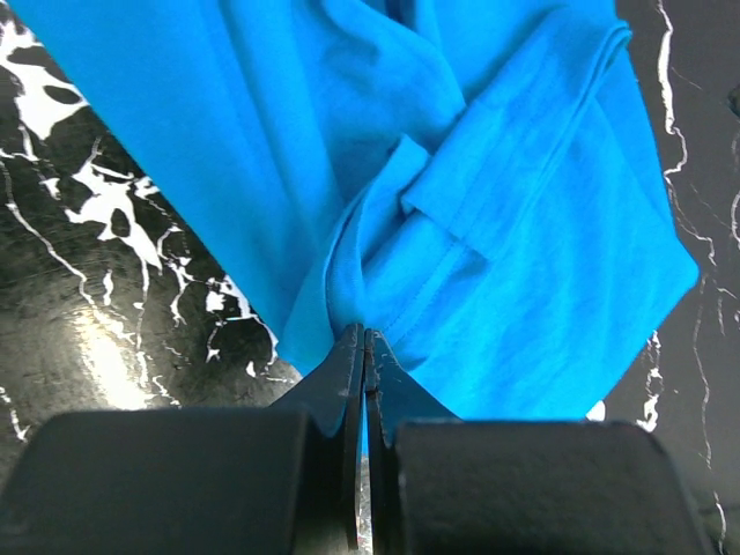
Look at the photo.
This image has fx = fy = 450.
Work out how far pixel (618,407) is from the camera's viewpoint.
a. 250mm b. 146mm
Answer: a.
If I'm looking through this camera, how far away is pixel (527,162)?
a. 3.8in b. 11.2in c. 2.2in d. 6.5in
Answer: d.
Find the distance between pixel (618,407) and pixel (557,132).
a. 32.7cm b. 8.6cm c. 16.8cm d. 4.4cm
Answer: c.
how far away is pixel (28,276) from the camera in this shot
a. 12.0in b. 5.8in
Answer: b.
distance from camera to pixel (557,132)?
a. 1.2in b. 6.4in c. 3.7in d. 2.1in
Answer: b.
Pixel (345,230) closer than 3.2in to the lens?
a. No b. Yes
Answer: a.
